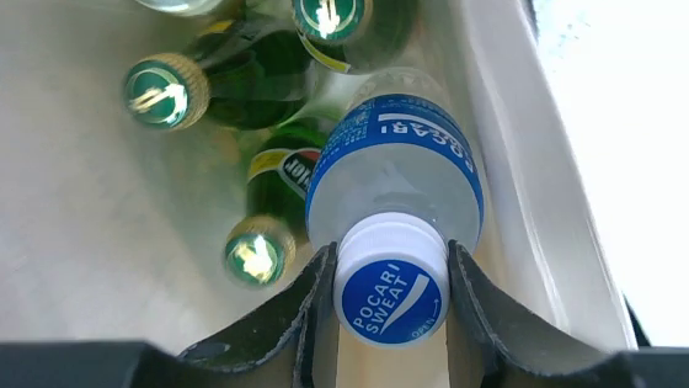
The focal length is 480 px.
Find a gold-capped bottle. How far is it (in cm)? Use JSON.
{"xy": [247, 74], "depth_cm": 23.0}
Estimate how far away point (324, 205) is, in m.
0.168
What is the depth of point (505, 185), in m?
0.147
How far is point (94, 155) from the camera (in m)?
0.185
